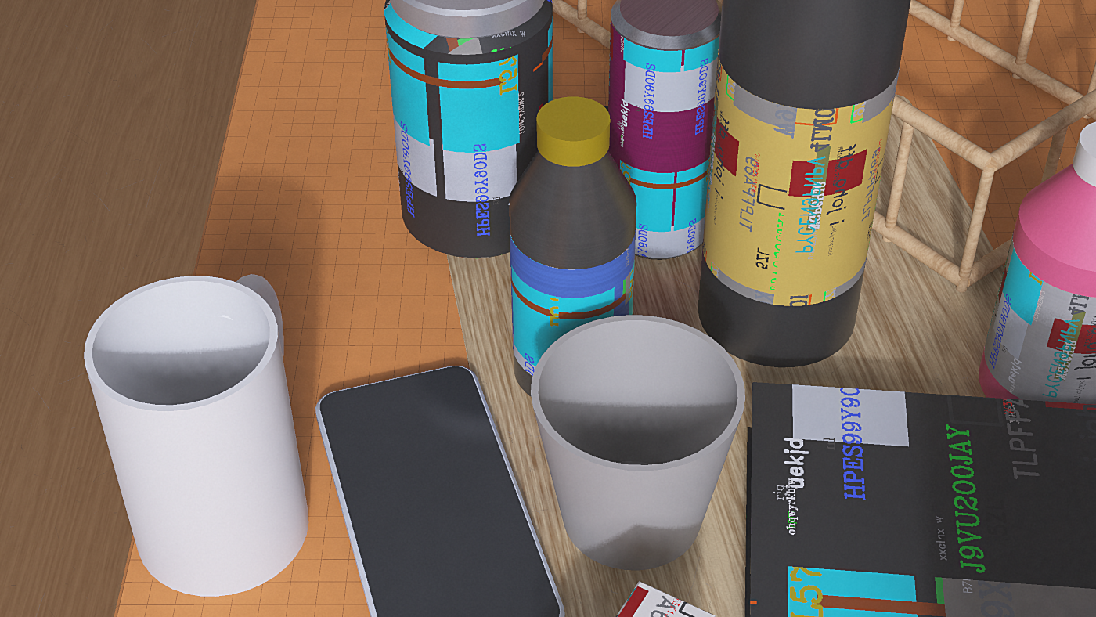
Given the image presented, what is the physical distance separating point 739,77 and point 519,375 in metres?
0.18

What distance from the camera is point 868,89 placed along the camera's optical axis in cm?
67.0

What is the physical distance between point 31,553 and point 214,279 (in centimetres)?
101.7

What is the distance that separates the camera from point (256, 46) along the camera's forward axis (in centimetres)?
96.5

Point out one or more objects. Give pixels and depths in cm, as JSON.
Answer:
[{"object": "can", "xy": [664, 116], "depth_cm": 76.1}, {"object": "bottle", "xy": [568, 232], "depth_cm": 68.4}]

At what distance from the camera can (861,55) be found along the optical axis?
65.5 centimetres

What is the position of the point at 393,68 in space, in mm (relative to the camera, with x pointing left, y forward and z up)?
(72, 770, 112)

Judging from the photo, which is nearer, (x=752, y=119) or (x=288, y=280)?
(x=752, y=119)

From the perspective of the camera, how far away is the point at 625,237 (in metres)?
0.70

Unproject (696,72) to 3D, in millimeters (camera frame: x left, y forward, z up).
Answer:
(-67, 748, 107)

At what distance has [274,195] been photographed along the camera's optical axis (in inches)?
34.16

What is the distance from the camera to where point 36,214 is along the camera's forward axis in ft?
6.34

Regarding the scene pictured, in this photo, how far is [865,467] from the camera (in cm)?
69.0

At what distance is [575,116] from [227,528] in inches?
8.53

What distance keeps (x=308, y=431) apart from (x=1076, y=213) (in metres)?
0.35

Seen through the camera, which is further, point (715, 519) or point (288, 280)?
point (288, 280)

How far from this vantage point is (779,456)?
69.4 centimetres
